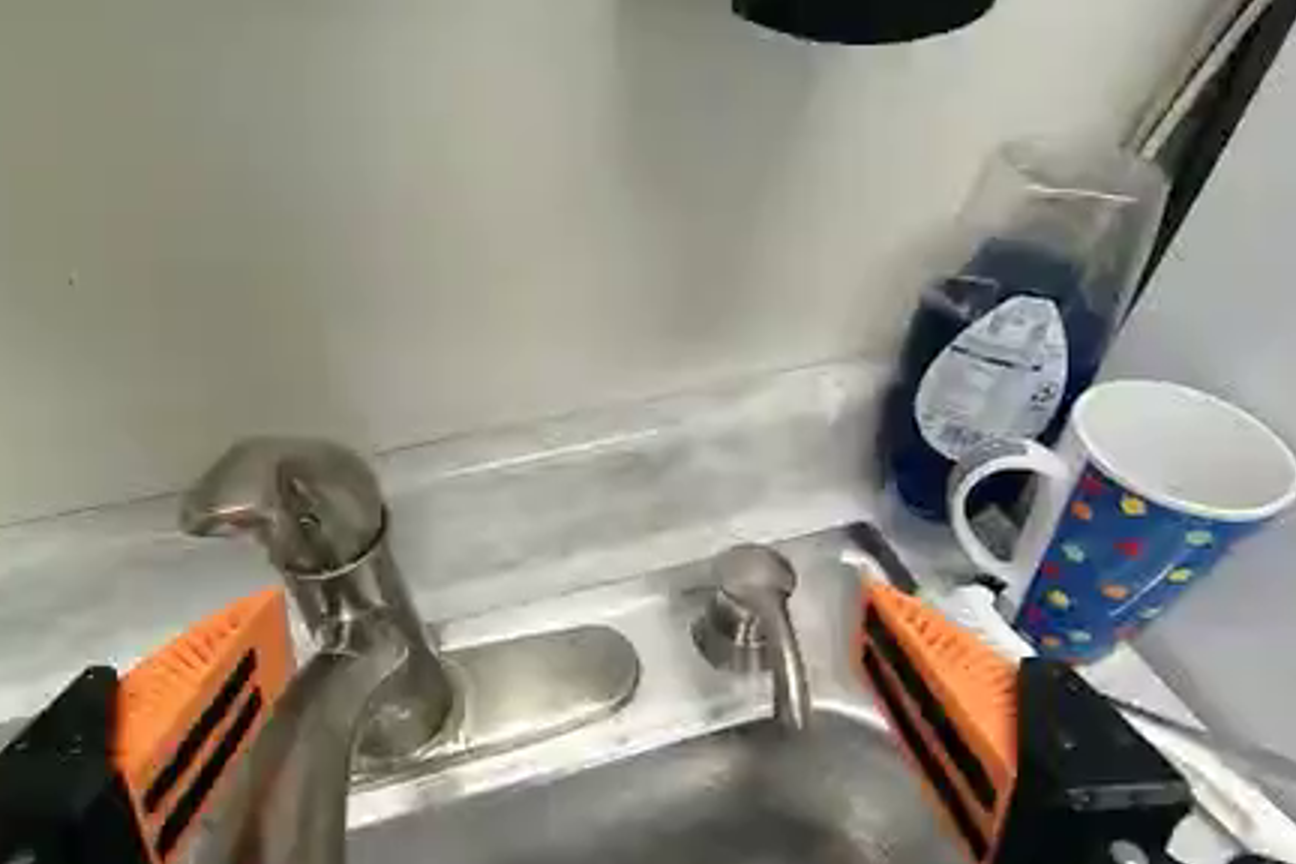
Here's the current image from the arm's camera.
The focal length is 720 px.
Reading the picture as a north-up map, is the blue mug further north than the soap bottle at x=1006, y=337?
no
With y growing downward, would a filter keeping objects whose y is smaller than the y of the soap bottle at x=1006, y=337 keep the blue mug?
no
